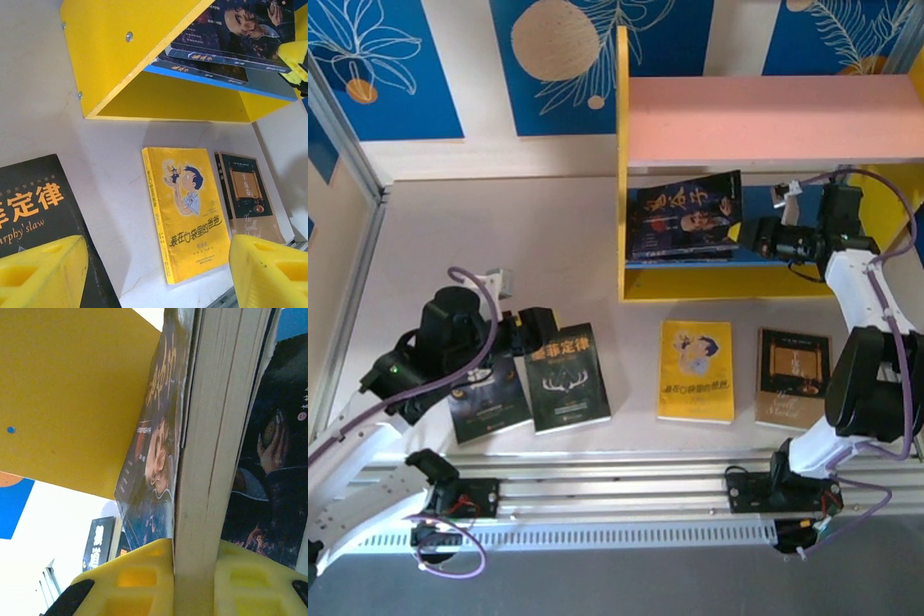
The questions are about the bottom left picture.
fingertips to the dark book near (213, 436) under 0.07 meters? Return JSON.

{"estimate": true}

